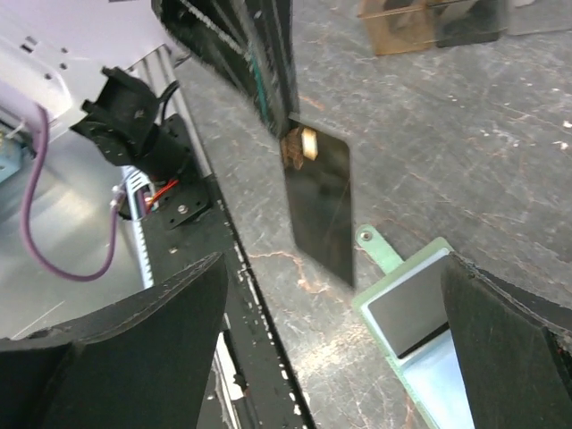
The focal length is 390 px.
The gripper tips — how far from the black credit card at (x=315, y=152), in mm? Digits only.
=> 49
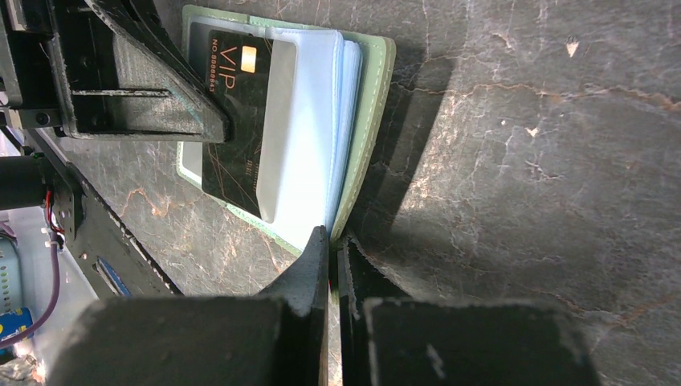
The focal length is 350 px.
The gripper tips — how far from the dark credit card at (x=239, y=52), in mm? Digits only.
=> 97
